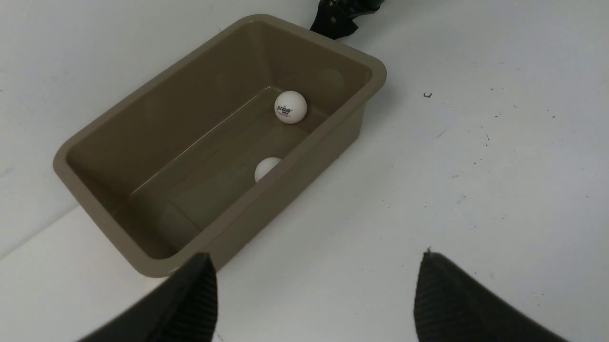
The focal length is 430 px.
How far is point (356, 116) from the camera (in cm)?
42.8
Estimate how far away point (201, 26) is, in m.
0.511
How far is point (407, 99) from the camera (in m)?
0.549
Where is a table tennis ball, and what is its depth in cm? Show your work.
Location: (290, 102)
Edge pixels: (283, 121), (298, 92)
Size in the image = √((298 − 283)² + (121 − 92)²) = 33 px
True size ≈ 3.9 cm
Depth = focal length × true size ÷ size in the image = 430 × 3.9 ÷ 33 = 50.8 cm
